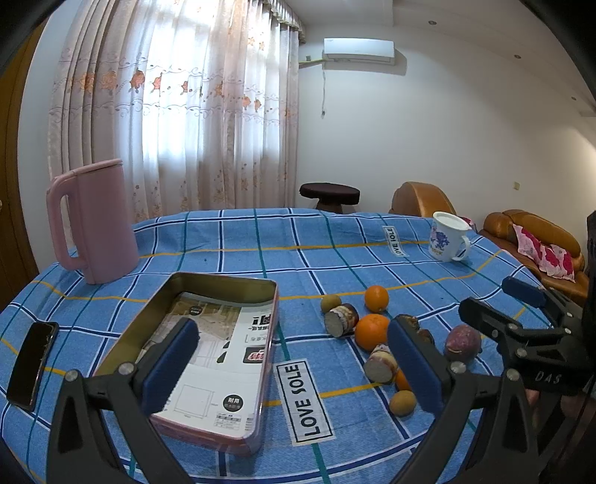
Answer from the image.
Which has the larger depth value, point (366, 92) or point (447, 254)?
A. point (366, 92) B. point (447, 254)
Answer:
A
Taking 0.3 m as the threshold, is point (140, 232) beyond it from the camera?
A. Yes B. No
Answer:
A
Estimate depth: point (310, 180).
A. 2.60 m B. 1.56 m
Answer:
A
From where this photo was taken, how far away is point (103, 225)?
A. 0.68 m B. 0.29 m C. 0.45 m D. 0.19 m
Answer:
B
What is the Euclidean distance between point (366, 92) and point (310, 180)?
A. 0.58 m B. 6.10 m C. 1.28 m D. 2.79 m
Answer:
C
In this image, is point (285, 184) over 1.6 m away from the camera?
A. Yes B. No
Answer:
A
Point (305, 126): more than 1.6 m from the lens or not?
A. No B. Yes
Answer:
B
